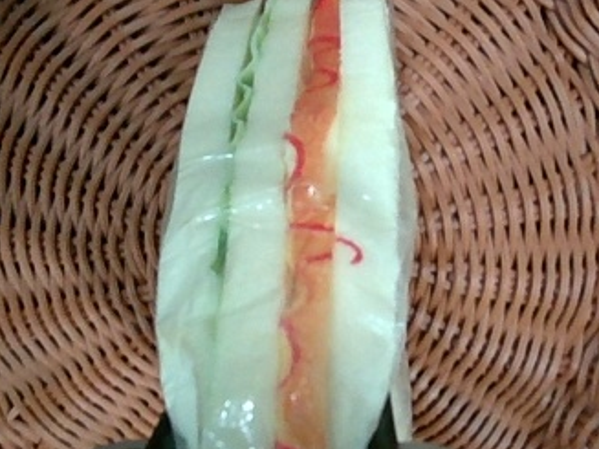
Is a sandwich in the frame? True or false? True.
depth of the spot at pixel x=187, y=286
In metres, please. Looks like 0.148 m.
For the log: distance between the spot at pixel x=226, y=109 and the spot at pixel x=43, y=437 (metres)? Estimated: 0.140 m.
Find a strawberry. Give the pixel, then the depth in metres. I don't see a strawberry.
